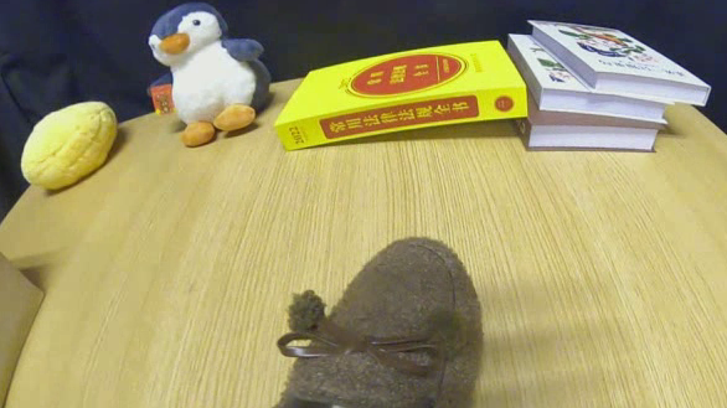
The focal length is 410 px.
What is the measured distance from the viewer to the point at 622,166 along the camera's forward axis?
1.205 feet

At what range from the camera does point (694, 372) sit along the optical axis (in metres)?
0.19

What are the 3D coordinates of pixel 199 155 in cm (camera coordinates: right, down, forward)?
(-21.9, -8.1, 51.4)

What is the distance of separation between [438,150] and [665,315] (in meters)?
0.29

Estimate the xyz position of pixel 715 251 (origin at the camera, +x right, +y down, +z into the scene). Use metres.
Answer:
(0.314, 0.030, 0.266)

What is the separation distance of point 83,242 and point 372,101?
387 mm

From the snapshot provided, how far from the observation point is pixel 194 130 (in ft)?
1.72

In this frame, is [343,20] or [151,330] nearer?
[151,330]

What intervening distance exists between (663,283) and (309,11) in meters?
0.68

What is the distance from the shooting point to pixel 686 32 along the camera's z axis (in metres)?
0.52

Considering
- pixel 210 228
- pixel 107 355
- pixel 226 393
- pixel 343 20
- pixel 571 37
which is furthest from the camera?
pixel 343 20

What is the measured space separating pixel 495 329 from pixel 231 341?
19.1cm

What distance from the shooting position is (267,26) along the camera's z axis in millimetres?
662

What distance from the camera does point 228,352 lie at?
266 millimetres

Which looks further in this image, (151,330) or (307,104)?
(307,104)

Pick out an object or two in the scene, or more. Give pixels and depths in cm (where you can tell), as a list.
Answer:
- wooden table (658,287): 25.0 cm
- plush penguin (207,73): 49.9 cm
- thin bow (341,341): 17.2 cm
- yellow bun-shaped soft toy (68,144)
- yellow book (403,94): 42.2 cm
- brown fuzzy shoe (379,398): 14.6 cm

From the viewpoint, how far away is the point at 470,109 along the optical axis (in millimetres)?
411

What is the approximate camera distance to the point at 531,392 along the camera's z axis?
206 millimetres
